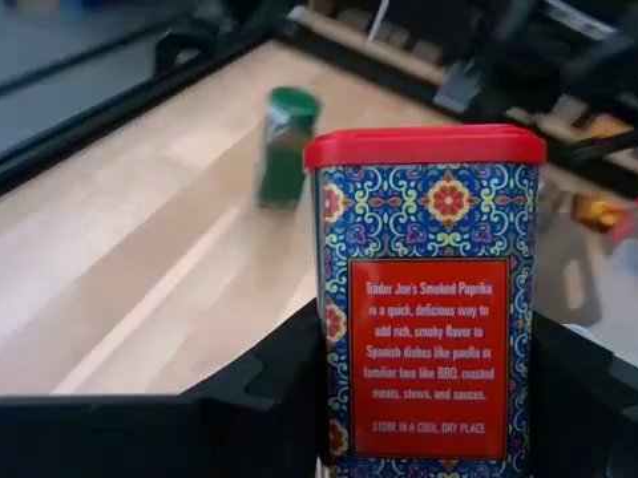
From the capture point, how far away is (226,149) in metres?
0.48

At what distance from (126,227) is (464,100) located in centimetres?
53.2

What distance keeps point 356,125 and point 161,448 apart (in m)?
0.57

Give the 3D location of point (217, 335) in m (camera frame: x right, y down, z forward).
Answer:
(-0.073, 0.071, 0.322)

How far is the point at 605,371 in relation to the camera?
6.3cm

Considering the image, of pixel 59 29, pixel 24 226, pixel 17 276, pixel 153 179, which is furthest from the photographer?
pixel 59 29

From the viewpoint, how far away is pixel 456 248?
7.5cm

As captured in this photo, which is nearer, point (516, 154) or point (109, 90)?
point (516, 154)

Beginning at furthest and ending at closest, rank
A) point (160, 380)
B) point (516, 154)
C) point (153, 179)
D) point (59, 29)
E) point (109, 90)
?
point (59, 29) > point (109, 90) > point (153, 179) > point (160, 380) > point (516, 154)

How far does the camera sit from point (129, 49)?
2.31 m

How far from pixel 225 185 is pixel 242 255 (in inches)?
3.59

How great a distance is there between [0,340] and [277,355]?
0.958ft

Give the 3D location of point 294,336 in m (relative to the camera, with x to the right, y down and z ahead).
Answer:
(-0.004, 0.018, 0.081)

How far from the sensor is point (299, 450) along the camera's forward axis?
0.233 ft

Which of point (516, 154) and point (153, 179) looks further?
point (153, 179)

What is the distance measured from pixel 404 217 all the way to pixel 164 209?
0.35m

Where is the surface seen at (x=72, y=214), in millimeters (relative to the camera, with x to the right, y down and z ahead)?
(-200, -20, 370)

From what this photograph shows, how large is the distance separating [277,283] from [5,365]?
0.600 ft

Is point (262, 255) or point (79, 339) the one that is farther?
point (262, 255)

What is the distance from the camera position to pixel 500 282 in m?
0.07

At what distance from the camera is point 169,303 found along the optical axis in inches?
13.09

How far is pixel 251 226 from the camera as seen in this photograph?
0.41 m

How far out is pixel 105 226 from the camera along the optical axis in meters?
0.37
